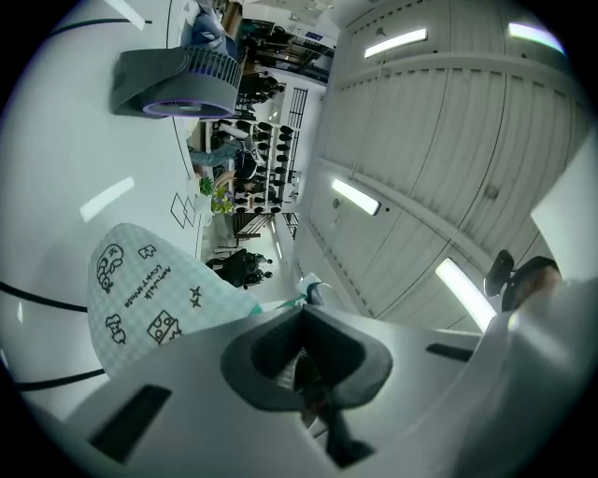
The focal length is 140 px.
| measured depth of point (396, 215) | 1.708 meters. |
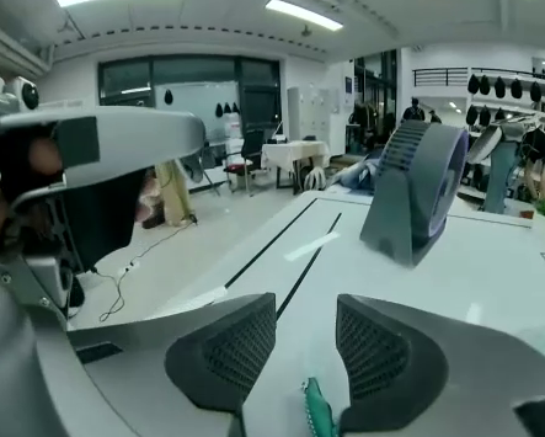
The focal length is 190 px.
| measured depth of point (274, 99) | 3.634 meters. |
